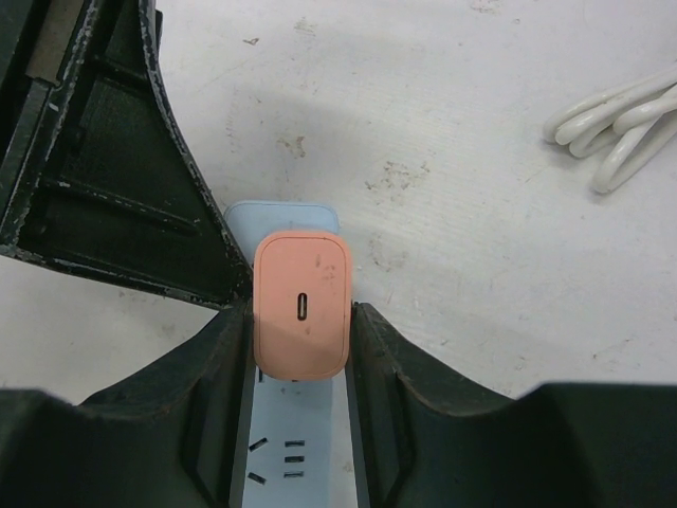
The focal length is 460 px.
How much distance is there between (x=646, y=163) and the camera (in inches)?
10.29

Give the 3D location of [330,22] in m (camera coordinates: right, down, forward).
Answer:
(-0.006, -0.163, 0.322)

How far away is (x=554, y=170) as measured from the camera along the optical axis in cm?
26.6

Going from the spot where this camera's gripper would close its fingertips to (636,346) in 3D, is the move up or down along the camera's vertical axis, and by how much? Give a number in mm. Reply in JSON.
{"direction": "down", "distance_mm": 27}

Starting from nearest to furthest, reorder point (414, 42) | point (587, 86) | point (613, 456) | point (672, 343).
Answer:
1. point (613, 456)
2. point (672, 343)
3. point (587, 86)
4. point (414, 42)

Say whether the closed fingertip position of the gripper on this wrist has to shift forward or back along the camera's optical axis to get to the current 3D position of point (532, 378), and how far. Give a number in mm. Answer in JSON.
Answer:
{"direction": "forward", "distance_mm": 81}

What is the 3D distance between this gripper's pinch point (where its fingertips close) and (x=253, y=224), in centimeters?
4.0

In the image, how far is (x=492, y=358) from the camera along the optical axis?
235 millimetres

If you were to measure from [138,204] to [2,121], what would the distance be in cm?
4.2

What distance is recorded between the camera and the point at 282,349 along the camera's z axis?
129mm

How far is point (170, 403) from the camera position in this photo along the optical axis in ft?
0.217

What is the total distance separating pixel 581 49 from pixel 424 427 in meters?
0.309

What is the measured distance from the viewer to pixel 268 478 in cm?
17.3

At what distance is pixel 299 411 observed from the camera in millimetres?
178

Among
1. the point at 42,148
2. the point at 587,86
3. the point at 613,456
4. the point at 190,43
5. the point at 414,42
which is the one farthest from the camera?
the point at 190,43

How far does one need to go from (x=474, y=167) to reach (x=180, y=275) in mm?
187

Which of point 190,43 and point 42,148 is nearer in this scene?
point 42,148

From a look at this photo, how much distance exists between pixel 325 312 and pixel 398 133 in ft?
0.608

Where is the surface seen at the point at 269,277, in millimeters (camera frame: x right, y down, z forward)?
(-19, 7, 126)

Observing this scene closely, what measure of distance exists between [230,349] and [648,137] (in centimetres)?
25.9

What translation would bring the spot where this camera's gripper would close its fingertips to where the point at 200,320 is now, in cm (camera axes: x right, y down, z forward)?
(-6.7, 2.0, 11.0)

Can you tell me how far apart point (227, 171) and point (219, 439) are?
8.86 inches

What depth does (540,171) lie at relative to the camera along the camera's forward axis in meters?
0.267

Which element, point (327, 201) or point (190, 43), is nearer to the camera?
point (327, 201)

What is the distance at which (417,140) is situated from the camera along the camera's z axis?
11.13 inches

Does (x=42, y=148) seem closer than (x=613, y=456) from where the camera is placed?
No

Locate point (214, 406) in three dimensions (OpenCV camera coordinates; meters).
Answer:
(-0.023, 0.028, 0.083)
